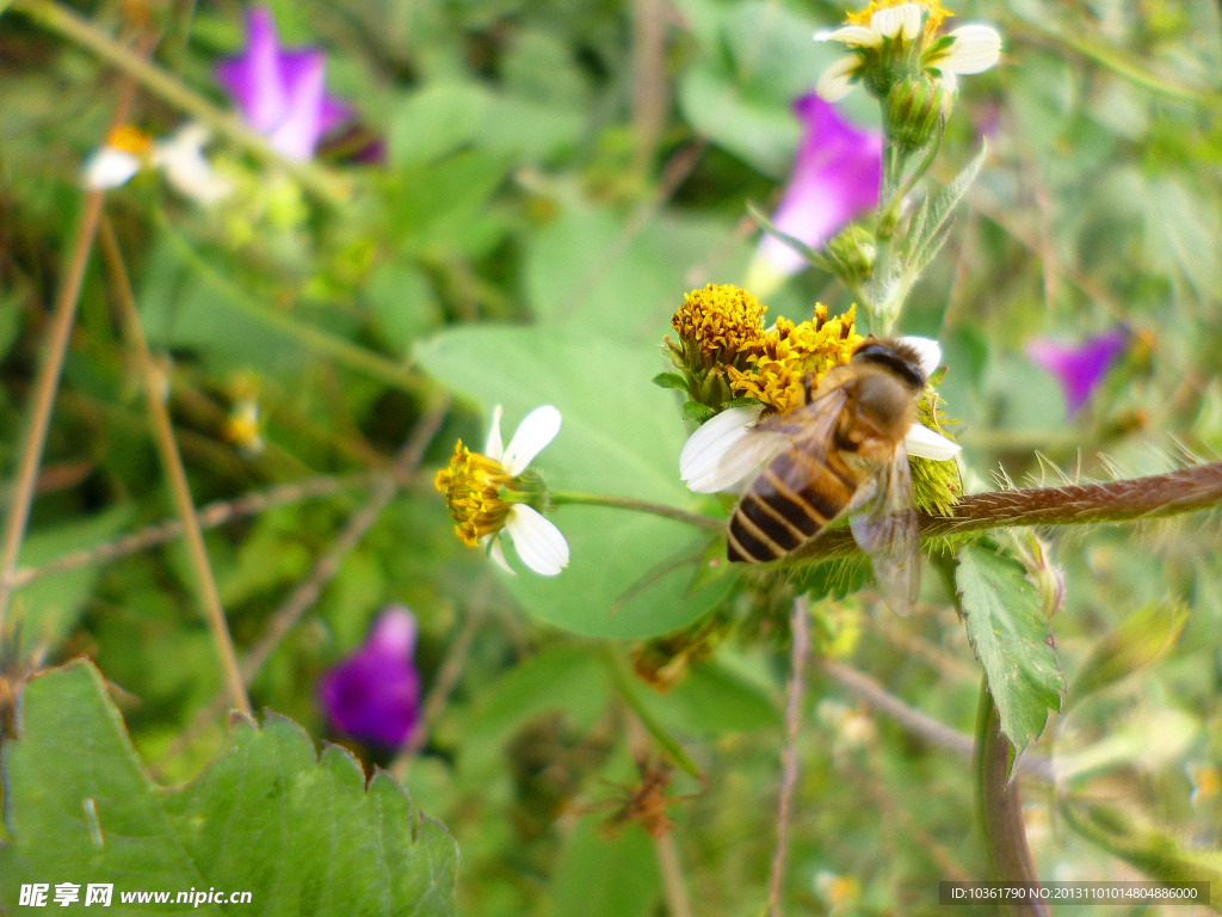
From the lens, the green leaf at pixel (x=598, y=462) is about 62 millimetres away.
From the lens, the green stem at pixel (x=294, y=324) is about 86 millimetres away.
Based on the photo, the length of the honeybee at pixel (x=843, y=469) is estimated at 12 millimetres.
